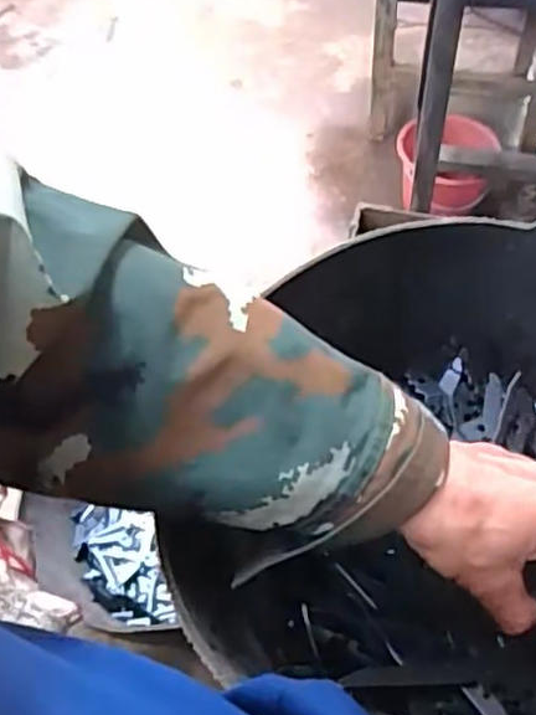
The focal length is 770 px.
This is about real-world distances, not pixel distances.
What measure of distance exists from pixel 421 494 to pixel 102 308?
0.543 feet

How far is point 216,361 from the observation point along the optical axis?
1.101 ft

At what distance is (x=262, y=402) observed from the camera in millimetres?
346

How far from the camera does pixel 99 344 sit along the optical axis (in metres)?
0.324

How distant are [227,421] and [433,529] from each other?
0.367 feet

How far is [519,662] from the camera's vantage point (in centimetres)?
40.5

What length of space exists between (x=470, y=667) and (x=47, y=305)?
28.8cm

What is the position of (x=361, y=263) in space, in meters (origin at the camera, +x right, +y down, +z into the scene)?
(0.065, -0.062, 0.520)

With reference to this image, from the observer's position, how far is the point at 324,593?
448 millimetres

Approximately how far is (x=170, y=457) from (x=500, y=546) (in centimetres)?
16.2

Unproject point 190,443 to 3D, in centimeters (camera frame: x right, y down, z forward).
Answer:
(-3.4, 4.0, 34.7)

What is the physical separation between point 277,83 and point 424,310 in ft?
5.838

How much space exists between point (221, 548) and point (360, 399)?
0.501 feet

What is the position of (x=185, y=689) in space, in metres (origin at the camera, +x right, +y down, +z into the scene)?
(-0.029, 0.120, 0.274)

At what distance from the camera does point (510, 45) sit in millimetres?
2148

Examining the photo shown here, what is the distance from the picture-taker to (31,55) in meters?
2.317

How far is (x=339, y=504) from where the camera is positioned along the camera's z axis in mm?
352

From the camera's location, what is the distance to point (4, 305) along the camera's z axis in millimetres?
300
